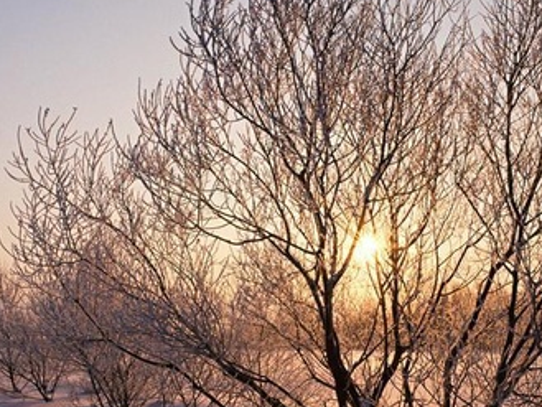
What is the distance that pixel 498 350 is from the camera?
276 inches

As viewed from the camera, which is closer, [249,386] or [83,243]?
[249,386]

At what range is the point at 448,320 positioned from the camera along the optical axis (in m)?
7.37

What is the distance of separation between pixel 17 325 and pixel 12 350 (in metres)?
2.10

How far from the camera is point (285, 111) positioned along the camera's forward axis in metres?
6.77

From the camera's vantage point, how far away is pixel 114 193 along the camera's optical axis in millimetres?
9286

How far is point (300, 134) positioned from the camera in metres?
6.67

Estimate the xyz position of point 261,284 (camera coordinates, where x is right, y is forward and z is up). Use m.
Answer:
(-0.09, 7.71, -0.77)

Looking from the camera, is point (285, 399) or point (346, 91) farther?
point (285, 399)

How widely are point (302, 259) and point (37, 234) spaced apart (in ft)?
10.8

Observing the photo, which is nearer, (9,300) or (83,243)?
(83,243)

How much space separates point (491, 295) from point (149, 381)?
8729 mm

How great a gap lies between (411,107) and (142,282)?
3.01 m

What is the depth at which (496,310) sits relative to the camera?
23.7 ft

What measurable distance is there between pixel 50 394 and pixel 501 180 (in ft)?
54.7

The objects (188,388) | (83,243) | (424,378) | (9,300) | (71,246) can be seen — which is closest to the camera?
(424,378)

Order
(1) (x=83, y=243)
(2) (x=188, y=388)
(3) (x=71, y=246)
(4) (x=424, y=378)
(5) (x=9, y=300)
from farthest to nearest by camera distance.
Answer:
(5) (x=9, y=300) → (2) (x=188, y=388) → (1) (x=83, y=243) → (3) (x=71, y=246) → (4) (x=424, y=378)

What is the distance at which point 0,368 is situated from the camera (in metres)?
22.1

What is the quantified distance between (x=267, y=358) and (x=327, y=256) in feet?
9.82

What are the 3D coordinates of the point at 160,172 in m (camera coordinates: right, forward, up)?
(-0.96, 7.20, 0.27)

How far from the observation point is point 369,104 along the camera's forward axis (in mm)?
6949

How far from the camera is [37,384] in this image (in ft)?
66.2

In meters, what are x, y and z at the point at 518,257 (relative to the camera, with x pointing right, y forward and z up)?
(2.14, 6.83, -0.47)
